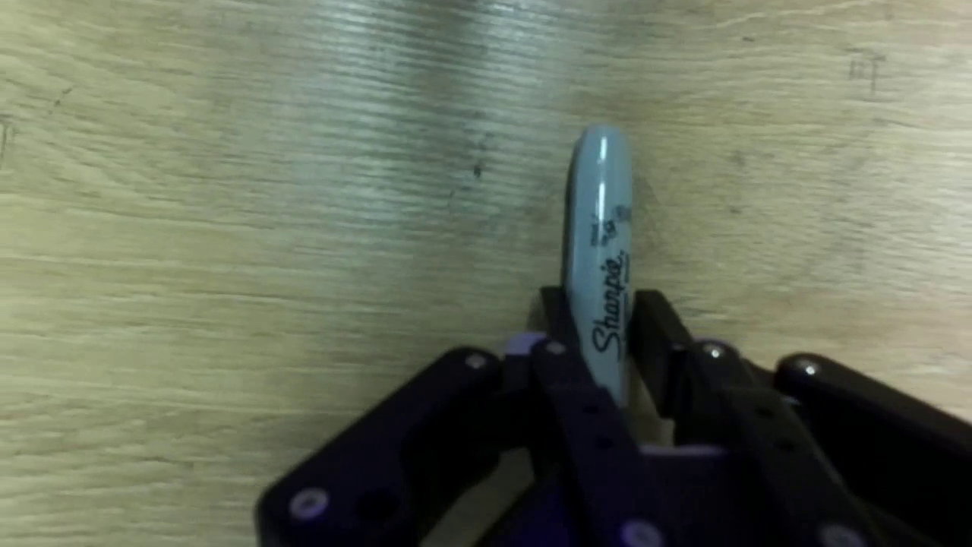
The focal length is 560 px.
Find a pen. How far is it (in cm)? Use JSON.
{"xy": [600, 220], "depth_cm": 16.7}
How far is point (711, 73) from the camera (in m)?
0.20
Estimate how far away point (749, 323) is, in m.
0.19
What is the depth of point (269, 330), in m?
0.18
